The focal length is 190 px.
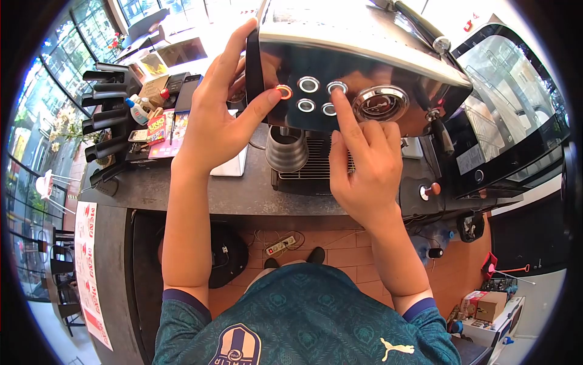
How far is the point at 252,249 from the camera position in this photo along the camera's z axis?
4.313ft

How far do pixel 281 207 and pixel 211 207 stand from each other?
0.744 feet

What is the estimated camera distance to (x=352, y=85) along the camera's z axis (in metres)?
0.182

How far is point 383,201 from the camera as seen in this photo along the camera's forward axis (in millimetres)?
189

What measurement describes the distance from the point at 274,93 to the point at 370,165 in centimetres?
12.1

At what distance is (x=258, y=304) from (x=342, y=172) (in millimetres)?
224

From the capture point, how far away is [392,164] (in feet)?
0.569

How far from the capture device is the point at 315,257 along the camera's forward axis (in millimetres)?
1324

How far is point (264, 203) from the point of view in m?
0.577

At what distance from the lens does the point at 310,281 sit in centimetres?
33.3

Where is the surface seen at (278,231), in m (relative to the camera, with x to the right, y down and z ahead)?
(-0.094, 0.306, 1.369)

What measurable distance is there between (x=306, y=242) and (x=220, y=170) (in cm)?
98.3

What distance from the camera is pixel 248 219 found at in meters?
1.339

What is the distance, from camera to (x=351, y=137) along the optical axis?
6.57 inches

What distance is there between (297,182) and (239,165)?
0.645ft

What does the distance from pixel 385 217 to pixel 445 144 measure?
0.123 meters

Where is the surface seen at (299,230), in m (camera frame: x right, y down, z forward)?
(0.058, 0.296, 1.365)

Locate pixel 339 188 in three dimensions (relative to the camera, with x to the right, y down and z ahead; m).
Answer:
(0.053, -0.002, 0.201)
